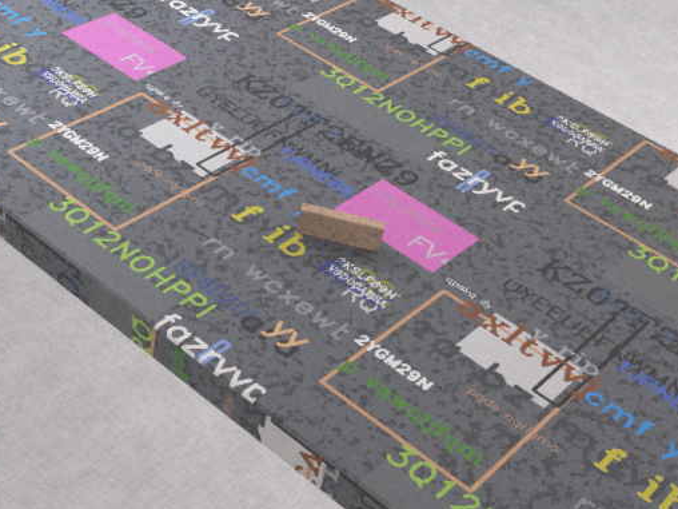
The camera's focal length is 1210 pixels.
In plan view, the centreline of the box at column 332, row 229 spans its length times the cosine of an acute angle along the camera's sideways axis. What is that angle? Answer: 8 deg
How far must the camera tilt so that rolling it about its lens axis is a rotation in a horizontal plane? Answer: 52 deg
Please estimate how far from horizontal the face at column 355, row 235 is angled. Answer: 90 deg
